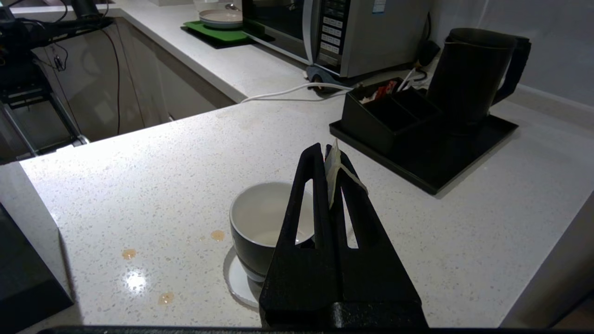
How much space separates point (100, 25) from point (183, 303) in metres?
1.42

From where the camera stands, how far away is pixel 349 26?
0.70 metres

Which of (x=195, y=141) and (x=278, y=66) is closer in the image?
(x=195, y=141)

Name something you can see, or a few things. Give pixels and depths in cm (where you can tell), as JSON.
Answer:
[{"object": "small white coaster", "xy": [236, 283], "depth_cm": 34.3}, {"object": "black tray", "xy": [464, 153], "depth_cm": 57.4}, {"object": "small divided organizer", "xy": [385, 114]}]

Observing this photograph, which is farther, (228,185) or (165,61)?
(165,61)

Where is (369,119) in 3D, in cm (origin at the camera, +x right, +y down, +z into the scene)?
(12.2, -9.1, 52.5)

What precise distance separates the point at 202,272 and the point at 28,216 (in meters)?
0.17

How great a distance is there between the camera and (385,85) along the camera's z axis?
59.6 cm

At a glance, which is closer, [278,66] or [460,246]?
[460,246]

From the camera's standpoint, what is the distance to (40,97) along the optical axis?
113.0 centimetres

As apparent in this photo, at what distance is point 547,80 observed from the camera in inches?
29.39

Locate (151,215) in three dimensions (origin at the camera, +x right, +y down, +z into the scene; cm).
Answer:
(-20.1, 6.0, 41.2)

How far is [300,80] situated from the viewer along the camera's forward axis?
32.06 inches

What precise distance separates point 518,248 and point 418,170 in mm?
181

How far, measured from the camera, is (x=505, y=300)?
1.134 feet

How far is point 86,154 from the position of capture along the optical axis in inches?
19.94

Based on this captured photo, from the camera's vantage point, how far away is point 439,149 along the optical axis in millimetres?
579

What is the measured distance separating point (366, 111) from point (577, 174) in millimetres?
411
